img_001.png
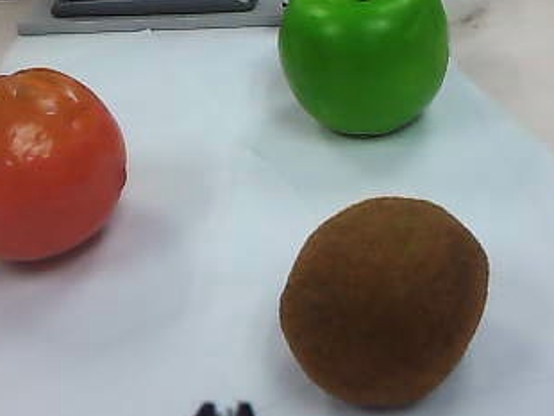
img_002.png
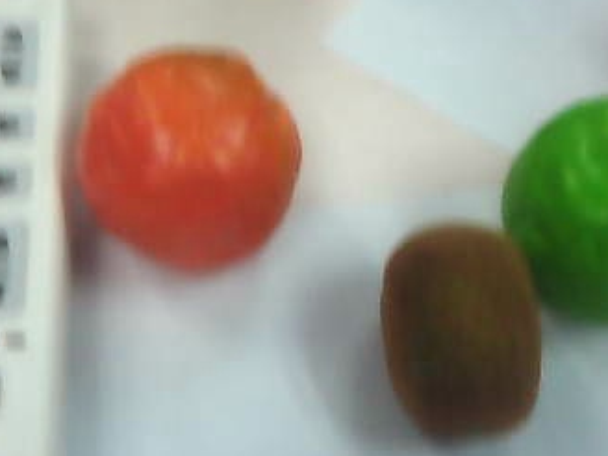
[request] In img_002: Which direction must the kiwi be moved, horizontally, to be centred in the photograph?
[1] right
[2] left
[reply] 2
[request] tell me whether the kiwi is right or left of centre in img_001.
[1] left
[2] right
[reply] 2
